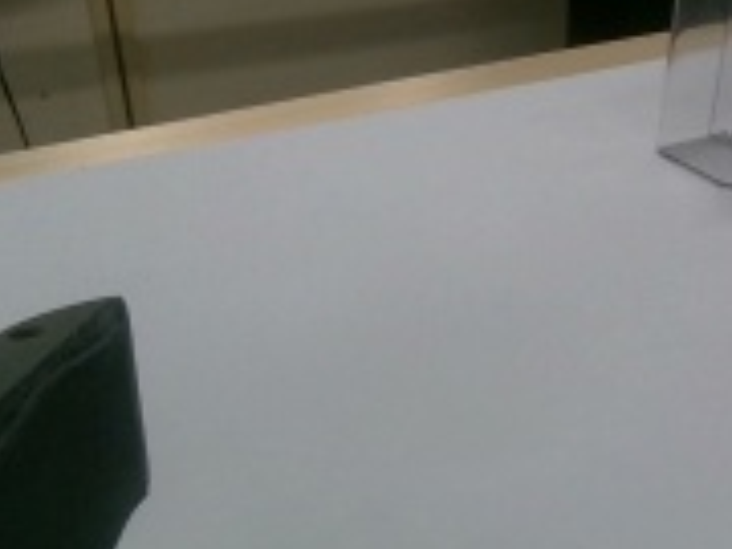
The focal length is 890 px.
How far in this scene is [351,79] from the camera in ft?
5.845

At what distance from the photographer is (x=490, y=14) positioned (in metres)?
1.868

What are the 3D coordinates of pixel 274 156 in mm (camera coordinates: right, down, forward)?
(-46, -61, 466)

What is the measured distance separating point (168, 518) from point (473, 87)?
443 mm

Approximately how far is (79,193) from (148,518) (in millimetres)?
224

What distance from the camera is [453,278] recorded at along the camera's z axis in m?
0.358

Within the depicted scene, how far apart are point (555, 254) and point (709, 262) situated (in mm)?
66

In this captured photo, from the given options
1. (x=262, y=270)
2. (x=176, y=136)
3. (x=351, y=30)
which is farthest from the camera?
(x=351, y=30)

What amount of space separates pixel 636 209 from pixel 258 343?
193mm

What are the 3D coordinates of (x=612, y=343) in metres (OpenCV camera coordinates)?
(0.091, 0.025, 0.316)

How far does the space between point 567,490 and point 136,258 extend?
211 millimetres

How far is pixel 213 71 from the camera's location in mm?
1642

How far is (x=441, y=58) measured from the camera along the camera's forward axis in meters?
1.857

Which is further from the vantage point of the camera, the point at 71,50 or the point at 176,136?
the point at 71,50

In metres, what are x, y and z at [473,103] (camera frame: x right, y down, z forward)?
(0.066, -0.103, 0.528)

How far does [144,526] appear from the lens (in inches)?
9.86

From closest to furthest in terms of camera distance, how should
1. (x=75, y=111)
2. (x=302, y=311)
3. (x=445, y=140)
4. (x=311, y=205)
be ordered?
1. (x=302, y=311)
2. (x=311, y=205)
3. (x=445, y=140)
4. (x=75, y=111)

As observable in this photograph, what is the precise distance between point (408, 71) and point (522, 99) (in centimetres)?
133.1

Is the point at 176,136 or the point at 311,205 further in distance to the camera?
the point at 176,136

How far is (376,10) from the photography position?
1.735m

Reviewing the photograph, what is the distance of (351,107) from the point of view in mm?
590

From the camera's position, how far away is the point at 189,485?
264mm

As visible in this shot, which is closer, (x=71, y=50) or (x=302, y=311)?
(x=302, y=311)
